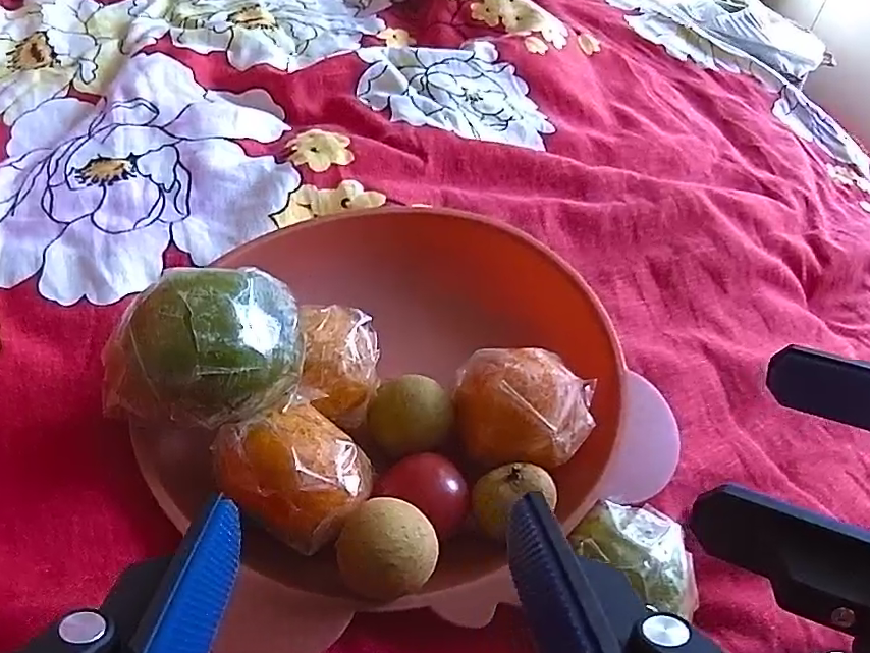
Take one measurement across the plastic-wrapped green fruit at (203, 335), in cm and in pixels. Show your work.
Actual size: about 3.8 cm
Opposite edges: (203, 269), (203, 425)
Size in the image = 425 - 269 = 156 px
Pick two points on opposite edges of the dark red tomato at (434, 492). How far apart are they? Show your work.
Actual size: about 2.5 cm
Opposite edges: (393, 465), (467, 514)
Size in the image = sqrt((467 - 393)^2 + (514 - 465)^2) = 89 px
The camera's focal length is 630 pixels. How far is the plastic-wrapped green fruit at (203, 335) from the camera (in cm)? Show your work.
Distance = focal length * actual size / size in the image = 630 * 3.8 / 156 = 15.3 cm
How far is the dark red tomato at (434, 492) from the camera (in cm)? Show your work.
Distance = focal length * actual size / size in the image = 630 * 2.5 / 89 = 17.7 cm
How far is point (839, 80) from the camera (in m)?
1.23
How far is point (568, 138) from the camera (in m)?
0.31
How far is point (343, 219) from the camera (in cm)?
22.1
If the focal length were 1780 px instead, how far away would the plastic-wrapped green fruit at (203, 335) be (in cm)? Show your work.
Distance = focal length * actual size / size in the image = 1780 * 3.8 / 156 = 43.4 cm
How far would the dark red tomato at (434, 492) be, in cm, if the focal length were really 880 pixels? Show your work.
Distance = focal length * actual size / size in the image = 880 * 2.5 / 89 = 24.7 cm
